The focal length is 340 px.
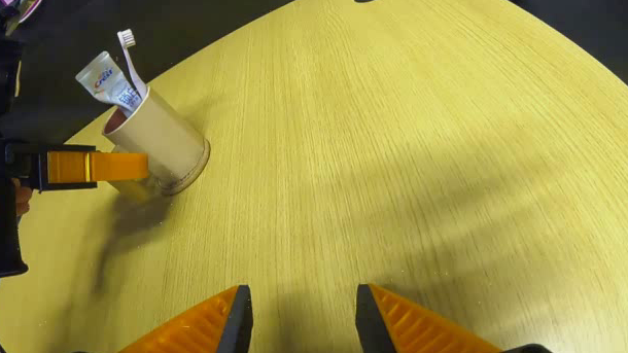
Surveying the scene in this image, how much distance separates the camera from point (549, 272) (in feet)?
0.486

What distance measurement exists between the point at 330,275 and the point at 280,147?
0.509 ft

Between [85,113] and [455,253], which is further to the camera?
[85,113]

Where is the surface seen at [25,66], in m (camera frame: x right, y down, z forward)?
(-0.612, -0.250, 0.464)

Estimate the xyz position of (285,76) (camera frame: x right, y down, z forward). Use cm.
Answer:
(-3.4, -14.0, 39.3)

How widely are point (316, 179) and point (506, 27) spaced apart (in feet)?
0.845

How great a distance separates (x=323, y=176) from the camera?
0.889ft

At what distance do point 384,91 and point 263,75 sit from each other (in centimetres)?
19.7

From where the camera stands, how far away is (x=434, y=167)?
0.227 meters

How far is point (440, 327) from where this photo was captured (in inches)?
4.28

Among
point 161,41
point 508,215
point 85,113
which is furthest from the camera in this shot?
point 85,113

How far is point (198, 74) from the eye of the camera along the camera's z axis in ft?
1.745

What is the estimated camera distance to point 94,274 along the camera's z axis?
33.8 cm

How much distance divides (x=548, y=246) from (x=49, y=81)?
85.7 centimetres

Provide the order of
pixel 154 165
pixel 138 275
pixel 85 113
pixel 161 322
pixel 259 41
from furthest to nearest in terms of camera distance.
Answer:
pixel 85 113 > pixel 259 41 > pixel 154 165 > pixel 138 275 > pixel 161 322

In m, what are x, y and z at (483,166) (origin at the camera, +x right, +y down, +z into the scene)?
(0.117, -0.006, 0.207)

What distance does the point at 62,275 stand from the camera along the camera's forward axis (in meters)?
0.375

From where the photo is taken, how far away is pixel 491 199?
19.2 centimetres

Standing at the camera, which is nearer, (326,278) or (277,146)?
(326,278)

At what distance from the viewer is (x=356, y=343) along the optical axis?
179 mm

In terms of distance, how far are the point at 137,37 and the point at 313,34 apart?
1.195 ft

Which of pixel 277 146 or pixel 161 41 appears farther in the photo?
pixel 161 41

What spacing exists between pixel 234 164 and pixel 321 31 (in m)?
0.251
